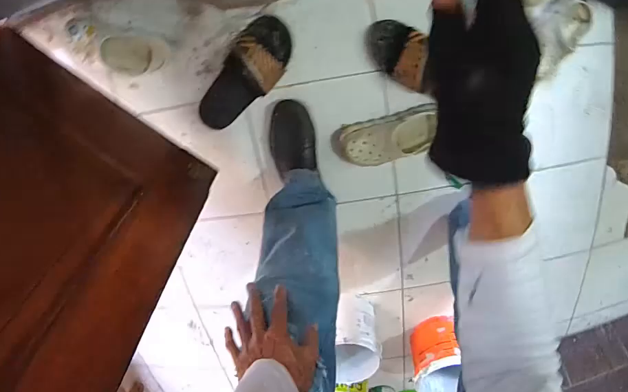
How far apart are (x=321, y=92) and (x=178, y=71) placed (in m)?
0.310

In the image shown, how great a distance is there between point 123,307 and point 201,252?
0.657 metres

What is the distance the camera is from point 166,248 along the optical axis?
610 millimetres

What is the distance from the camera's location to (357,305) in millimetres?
1126

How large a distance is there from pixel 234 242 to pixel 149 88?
0.463 m

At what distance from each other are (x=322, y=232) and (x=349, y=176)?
0.182 metres

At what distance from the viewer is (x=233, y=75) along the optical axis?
0.817m

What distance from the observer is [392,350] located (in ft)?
4.624

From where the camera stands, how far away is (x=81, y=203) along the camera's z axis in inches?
21.53

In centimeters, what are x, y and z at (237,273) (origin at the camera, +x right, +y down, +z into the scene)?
(-20.9, 21.7, 115.2)

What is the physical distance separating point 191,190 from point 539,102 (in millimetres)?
781

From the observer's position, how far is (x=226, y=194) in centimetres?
103.7

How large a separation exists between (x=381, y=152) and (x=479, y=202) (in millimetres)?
588

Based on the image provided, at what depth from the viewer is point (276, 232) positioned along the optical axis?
2.699ft

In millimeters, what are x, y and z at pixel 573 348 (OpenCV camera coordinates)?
(929, 559, 1230)

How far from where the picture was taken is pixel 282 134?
3.014ft

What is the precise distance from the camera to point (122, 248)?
542mm

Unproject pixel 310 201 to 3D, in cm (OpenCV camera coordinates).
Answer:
(-0.7, 1.2, 84.4)
